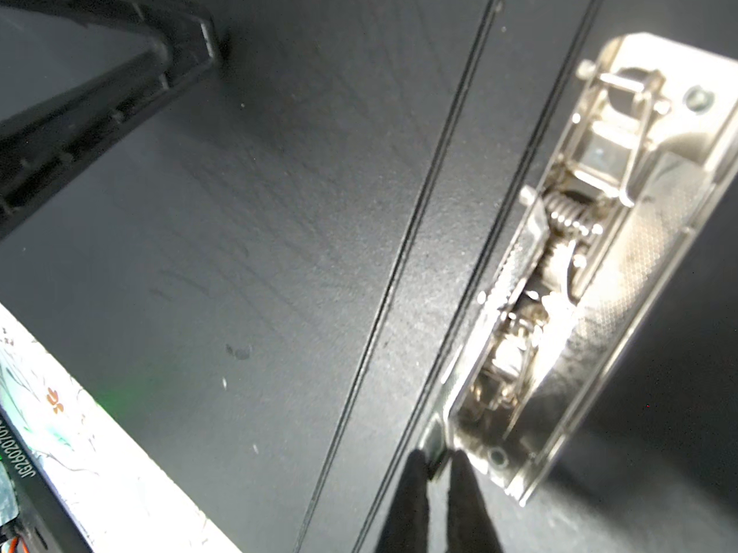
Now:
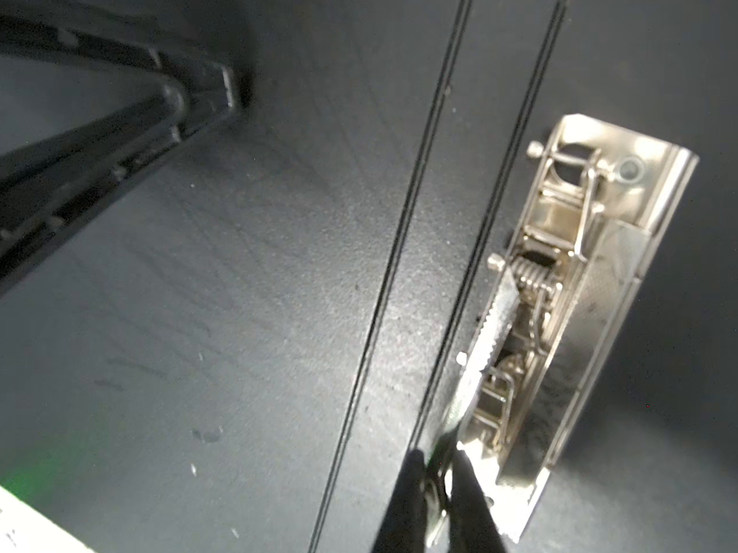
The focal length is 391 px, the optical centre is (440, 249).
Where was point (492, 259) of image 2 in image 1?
[524, 193]
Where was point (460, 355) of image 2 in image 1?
[482, 294]
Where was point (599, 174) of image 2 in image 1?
[660, 103]
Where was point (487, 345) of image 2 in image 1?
[508, 282]
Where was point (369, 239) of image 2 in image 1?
[404, 168]
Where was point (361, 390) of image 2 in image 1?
[383, 325]
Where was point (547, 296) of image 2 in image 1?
[581, 237]
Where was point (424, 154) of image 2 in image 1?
[467, 79]
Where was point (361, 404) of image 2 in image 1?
[381, 339]
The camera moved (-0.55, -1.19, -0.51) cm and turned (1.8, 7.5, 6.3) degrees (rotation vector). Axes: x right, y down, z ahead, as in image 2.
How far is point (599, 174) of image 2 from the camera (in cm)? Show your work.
Match in image 1: (660, 103)
Lens distortion: small, but non-square pixels can throw off triangulation
Depth ≈ 8.3 cm
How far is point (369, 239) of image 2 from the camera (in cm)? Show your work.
Match in image 1: (404, 168)
Lens distortion: small
With the camera's turn undone = (404, 168) rotated by (-1.8, -7.5, -6.3) degrees = (344, 186)
Shift in y = 186 - 239 = -53 px
Pixels from centre = 186 - 249 = -63 px
Depth = (focal length · move down - pixels from centre · move ahead) / shift = (391 · (-1.19) - (-63) · (-0.51)) / (-53) = (-465.29 - 32.13) / (-53) = -497.42 / (-53) = 9.4 cm
